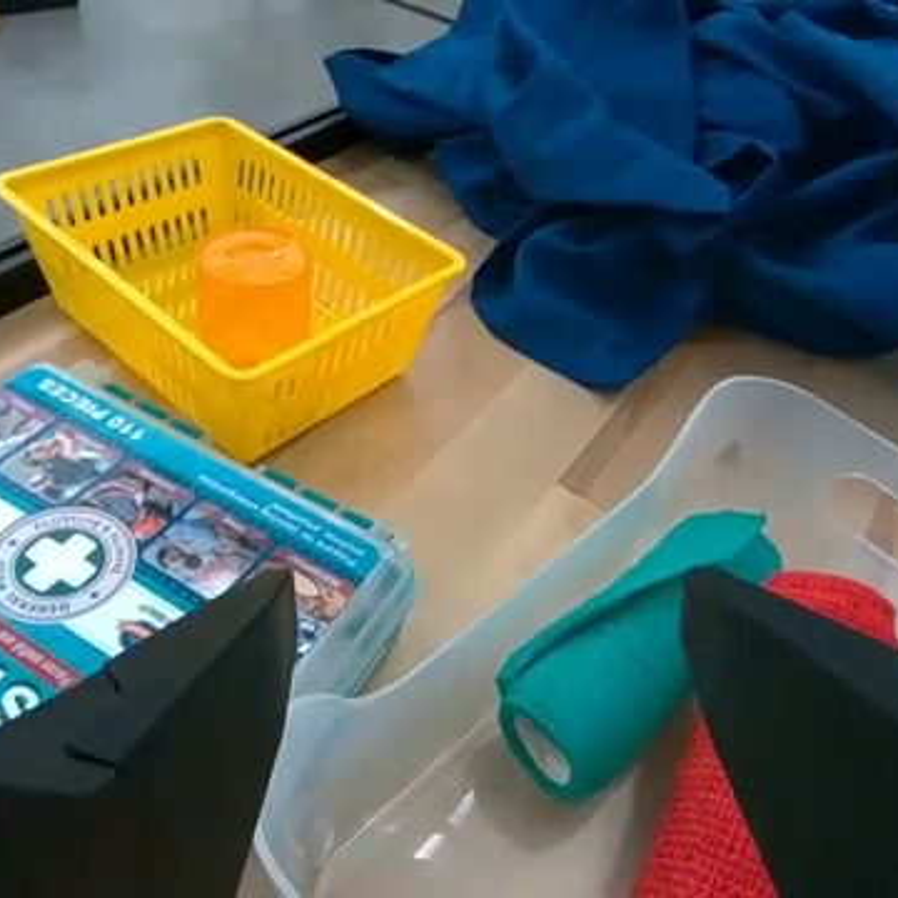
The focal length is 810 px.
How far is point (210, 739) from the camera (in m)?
0.075
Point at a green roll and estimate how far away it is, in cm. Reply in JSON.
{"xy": [594, 682], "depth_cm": 20.9}
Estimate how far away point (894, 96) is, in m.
0.372
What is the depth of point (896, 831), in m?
0.066
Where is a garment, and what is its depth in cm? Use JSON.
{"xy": [699, 175], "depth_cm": 35.8}
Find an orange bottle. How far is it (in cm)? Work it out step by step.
Location: (250, 285)
Endpoints: (198, 298), (310, 298)
Size in pixels = 310 - 198 = 112 px
Real size: about 4.1 cm
Depth = focal length * real size / size in pixels = 810 * 4.1 / 112 = 29.7 cm
